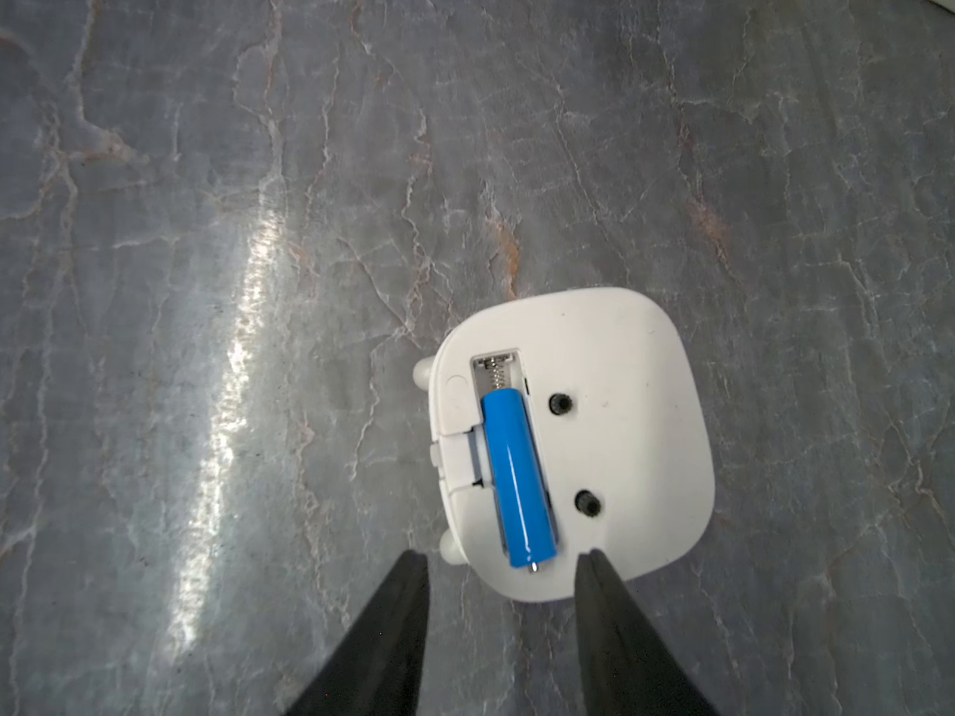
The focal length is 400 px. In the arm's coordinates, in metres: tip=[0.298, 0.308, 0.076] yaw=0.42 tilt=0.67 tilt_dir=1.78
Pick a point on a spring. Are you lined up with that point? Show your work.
Spring: at (496, 372)
Where the gripper would land if lowered vertically: (487, 546)
Gap right in the image ≈ 0.004 m
Gap up in the image ≈ 0.050 m
Image right, in the arm's axes = (cos(yaw), sin(yaw)) = (cos(0.42), sin(0.42)) = (0.913, 0.408)
Image up, in the arm's axes = (-sin(yaw), cos(yaw)) = (-0.408, 0.913)
Move = gap right × image right + gap up × image up = 0.004 × (0.913, 0.408) + 0.050 × (-0.408, 0.913) = (-0.017, 0.047) m
Target = tip + move = (0.298, 0.308) + (-0.017, 0.047) = (0.281, 0.355) m
Length of the move = √((-0.017)² + 0.047²) = 0.050 m
Lined up (within 0.02 m)? 0.050 ≥ 0.02, so no
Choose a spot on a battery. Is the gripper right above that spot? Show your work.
Battery: at (517, 484)
Where the gripper would land if lowered vertically: (487, 546)
Gap right in the image ≈ 0.009 m
Gap up in the image ≈ 0.017 m
Image right, in the arm's axes = (cos(yaw), sin(yaw)) = (cos(0.42), sin(0.42)) = (0.913, 0.408)
Image up, in the arm's axes = (-sin(yaw), cos(yaw)) = (-0.408, 0.913)
Move = gap right × image right + gap up × image up = 0.009 × (0.913, 0.408) + 0.017 × (-0.408, 0.913) = (0.001, 0.019) m
Target = tip + move = (0.298, 0.308) + (0.001, 0.019) = (0.299, 0.327) m
Length of the move = √(0.001² + 0.019²) = 0.019 m
Lined up (within 0.02 m)? 0.019 < 0.02, so yes
